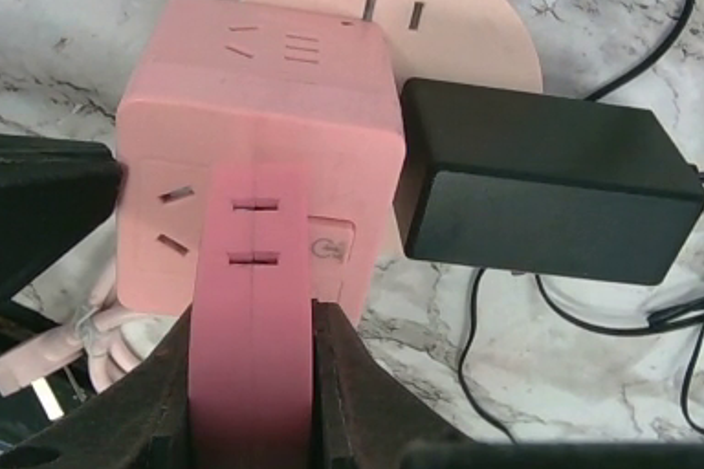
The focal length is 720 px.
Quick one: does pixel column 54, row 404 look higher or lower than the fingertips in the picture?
lower
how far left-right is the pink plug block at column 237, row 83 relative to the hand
0.8 centimetres left
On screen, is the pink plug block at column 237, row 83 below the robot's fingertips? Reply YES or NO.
NO
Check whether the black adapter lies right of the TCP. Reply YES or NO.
YES
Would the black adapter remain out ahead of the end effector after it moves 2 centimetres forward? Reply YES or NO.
YES
